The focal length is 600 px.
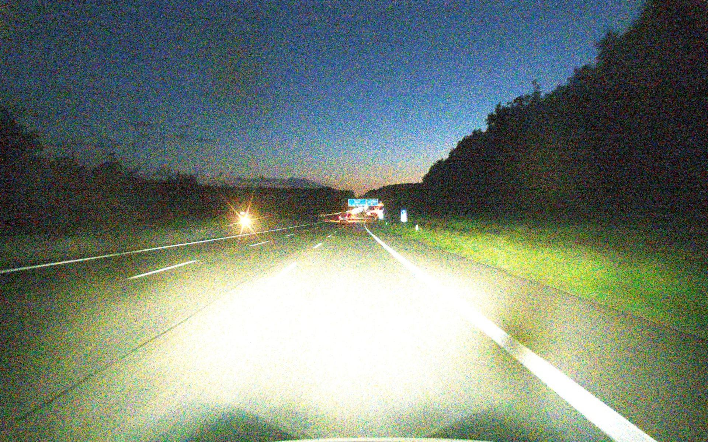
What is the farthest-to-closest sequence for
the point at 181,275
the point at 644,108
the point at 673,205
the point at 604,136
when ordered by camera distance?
1. the point at 604,136
2. the point at 644,108
3. the point at 673,205
4. the point at 181,275

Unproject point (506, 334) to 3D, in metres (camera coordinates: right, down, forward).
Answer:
(2.05, 1.55, 8.30)

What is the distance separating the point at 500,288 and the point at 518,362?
7.70 meters

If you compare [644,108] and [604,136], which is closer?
[644,108]

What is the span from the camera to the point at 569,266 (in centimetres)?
1532

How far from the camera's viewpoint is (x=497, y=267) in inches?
804

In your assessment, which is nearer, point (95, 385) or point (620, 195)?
point (95, 385)

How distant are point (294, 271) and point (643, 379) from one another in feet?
41.6

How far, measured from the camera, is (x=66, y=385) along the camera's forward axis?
5480 mm

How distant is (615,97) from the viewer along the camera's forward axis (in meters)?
43.2

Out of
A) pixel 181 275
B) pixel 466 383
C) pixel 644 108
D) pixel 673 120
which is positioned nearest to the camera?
pixel 466 383

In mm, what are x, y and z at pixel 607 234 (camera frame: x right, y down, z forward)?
(8777, 586, 21086)

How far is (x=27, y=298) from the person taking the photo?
11038 mm

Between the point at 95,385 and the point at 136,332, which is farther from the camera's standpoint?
the point at 136,332

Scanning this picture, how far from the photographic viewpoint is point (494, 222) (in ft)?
134

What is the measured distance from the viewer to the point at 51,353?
22.2 feet

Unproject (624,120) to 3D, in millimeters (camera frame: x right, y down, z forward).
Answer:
(16653, -5847, 37539)

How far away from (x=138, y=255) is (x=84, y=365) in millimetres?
18131

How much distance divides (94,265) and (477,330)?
14.1 metres

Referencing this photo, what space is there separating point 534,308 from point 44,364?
26.0 ft

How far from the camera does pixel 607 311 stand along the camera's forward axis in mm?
10598

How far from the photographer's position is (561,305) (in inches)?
445

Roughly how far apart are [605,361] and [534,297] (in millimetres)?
5821
